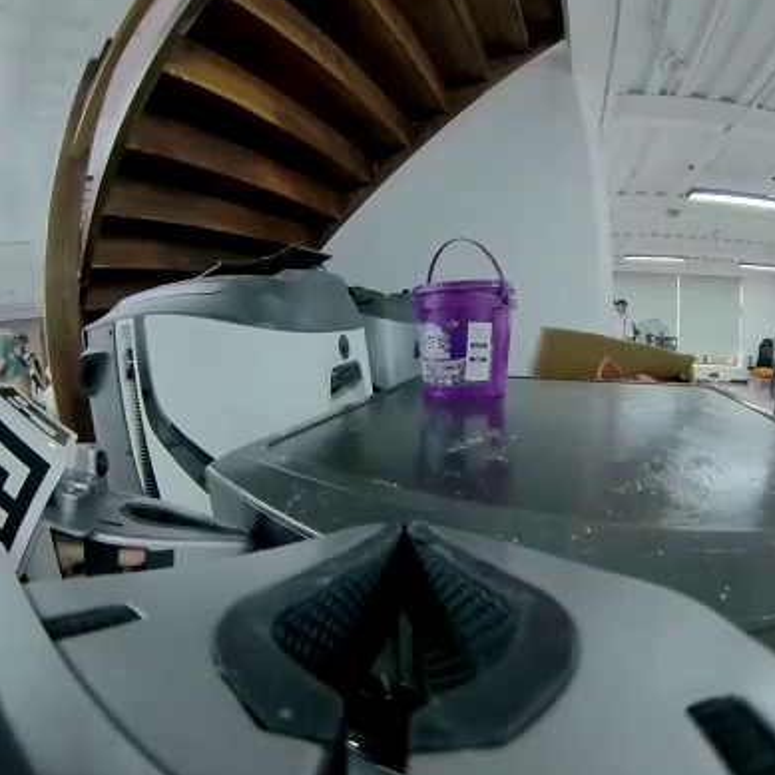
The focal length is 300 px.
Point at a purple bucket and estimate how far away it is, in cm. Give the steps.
Pixel: (463, 317)
Opposite edges: (419, 321), (508, 314)
Size in pixels = √((508 − 419)² + (321 − 314)²) = 89 px
Physical size ≈ 13.2 cm
Distance = focal length × physical size ÷ size in pixels = 300 × 13.2 ÷ 89 = 44.5 cm
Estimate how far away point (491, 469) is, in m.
0.226
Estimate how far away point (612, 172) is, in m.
2.384
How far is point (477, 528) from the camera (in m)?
0.156
